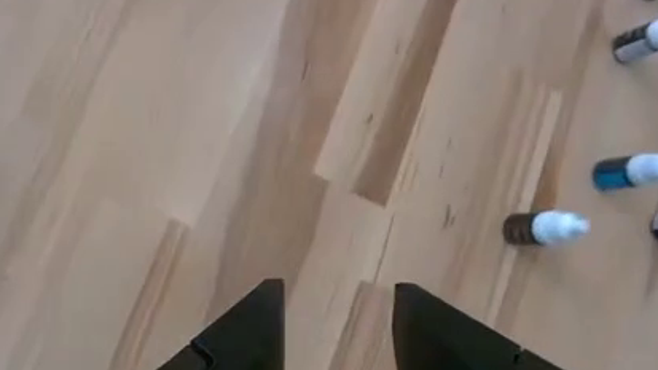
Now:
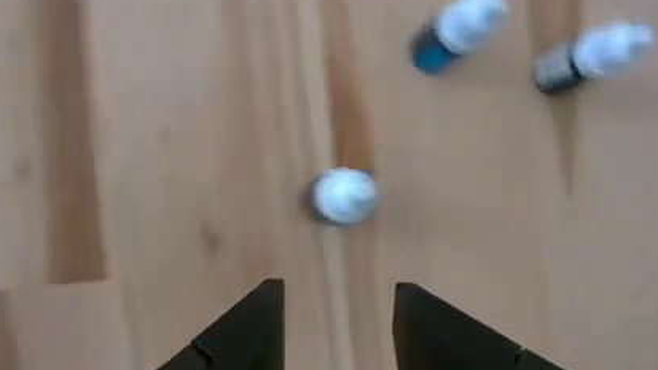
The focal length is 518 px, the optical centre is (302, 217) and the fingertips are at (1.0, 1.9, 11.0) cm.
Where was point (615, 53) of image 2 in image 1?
out of view
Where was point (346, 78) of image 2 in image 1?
[553, 166]
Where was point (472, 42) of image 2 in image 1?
[648, 180]
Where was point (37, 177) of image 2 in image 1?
[375, 126]
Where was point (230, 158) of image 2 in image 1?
[477, 176]
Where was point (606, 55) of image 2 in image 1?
out of view
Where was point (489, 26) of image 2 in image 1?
out of view
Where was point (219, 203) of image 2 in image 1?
[460, 199]
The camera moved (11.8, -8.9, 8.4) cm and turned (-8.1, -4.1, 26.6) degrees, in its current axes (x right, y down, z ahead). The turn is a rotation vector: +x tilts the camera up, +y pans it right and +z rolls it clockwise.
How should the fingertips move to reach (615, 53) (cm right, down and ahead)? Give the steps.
Same point in image 1: out of view, so can't triangulate
Estimated depth ≈ 18.7 cm
Right of the camera ≈ 11.5 cm
Down from the camera ≈ -6.0 cm
Offset = (right, down, depth) - fingertips = (11.5, -6.0, 18.7) - (1.0, 1.9, 11.0) = (10.5, -7.9, 7.7) cm
Between the fingers? no
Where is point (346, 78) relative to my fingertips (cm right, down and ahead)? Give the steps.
Same point in image 1: (553, 166)
Lens distortion: small
Without the rotation = (553, 166) rotated by (8.1, 4.1, -26.6) degrees = (539, -36)
Shift in x = 539 - 346 = 193 px
Pixels from centre = 539 - 302 = 237 px
Depth = (focal length * move right - pixels from centre * move ahead) / shift = (518 * 11.8 - 237 * 8.4) / 193 = (6112.4 - 1990.8) / 193 = 4121.6 / 193 = 21.4 cm
Right of the camera = (x - centre x) * depth / focal length = (346 - 302) * 21.4 / 518 = 1.8 cm
Down from the camera = (y - centre y) * depth / focal length = (78 - 217) * 21.4 / 518 = -5.7 cm
Offset = (right, down, depth) - fingertips = (1.8, -5.7, 21.4) - (1.0, 1.9, 11.0) = (0.8, -7.6, 10.4) cm
Between the fingers? no
